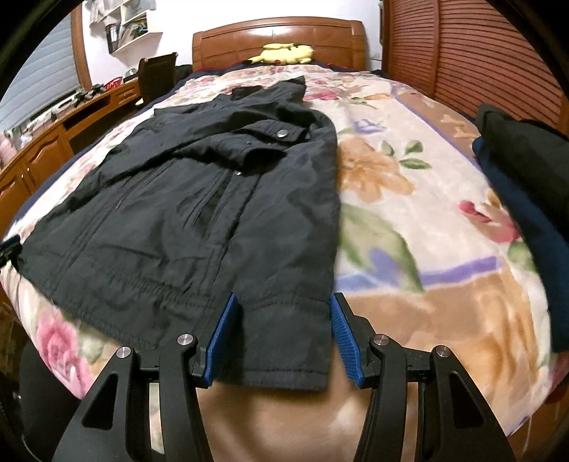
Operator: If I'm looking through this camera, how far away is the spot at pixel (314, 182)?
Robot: That's 168 mm.
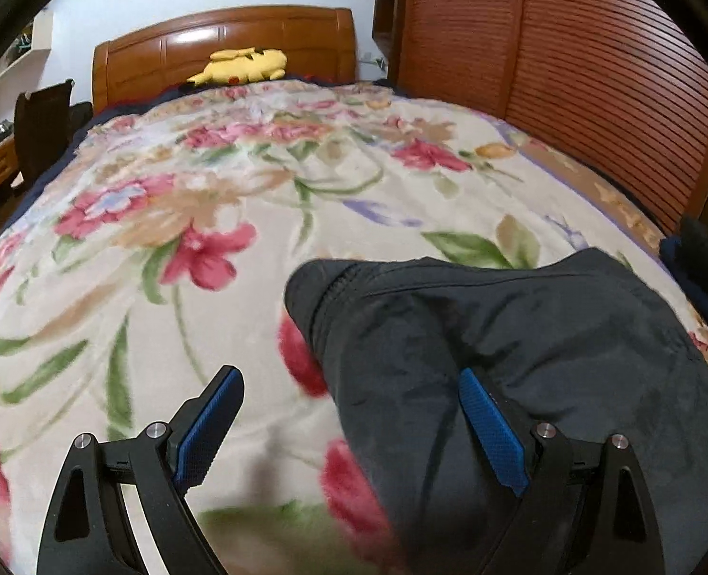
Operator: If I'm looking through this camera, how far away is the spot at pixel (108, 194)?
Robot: That's 317 mm.
